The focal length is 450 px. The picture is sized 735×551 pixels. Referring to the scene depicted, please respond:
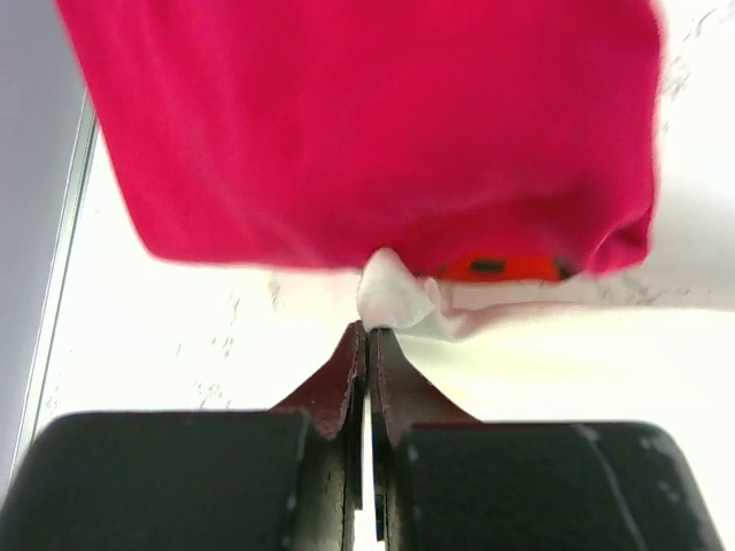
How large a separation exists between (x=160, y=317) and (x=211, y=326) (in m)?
0.035

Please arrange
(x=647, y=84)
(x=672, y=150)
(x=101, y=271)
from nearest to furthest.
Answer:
(x=647, y=84) < (x=672, y=150) < (x=101, y=271)

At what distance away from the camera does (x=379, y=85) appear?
12.3 cm

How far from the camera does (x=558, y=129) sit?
121 mm

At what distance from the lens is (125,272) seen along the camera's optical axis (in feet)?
0.917

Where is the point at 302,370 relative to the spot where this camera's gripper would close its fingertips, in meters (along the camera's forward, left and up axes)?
(0.115, 0.040, -0.036)

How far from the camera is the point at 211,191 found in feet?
0.501

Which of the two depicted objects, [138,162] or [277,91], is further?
[138,162]

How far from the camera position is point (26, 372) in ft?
0.981

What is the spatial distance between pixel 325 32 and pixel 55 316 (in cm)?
27.5

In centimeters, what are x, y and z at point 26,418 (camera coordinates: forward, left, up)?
(30.0, 23.4, -9.5)

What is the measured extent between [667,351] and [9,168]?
399 millimetres

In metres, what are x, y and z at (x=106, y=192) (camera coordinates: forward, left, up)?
(0.278, 0.167, 0.053)

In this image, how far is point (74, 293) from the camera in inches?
11.31

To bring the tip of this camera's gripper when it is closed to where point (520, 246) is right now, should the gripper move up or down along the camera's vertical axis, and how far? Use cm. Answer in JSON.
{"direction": "up", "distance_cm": 2.8}

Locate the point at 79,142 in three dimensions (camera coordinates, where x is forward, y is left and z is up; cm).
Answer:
(29.0, 19.2, 8.8)

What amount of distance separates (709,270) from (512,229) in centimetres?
15.3

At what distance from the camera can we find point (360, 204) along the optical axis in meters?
0.137

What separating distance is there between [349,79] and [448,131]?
1.21 inches

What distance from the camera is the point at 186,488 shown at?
3.1 cm

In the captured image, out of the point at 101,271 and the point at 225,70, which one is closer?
the point at 225,70

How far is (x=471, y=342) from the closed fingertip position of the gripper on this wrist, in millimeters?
103

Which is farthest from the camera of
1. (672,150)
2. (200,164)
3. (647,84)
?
(672,150)

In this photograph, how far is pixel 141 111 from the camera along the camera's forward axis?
0.154 meters

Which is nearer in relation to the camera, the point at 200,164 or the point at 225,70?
the point at 225,70

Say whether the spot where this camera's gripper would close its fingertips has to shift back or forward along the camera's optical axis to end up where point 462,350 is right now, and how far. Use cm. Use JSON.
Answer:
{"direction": "forward", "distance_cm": 8.9}

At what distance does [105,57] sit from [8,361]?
25.3 cm
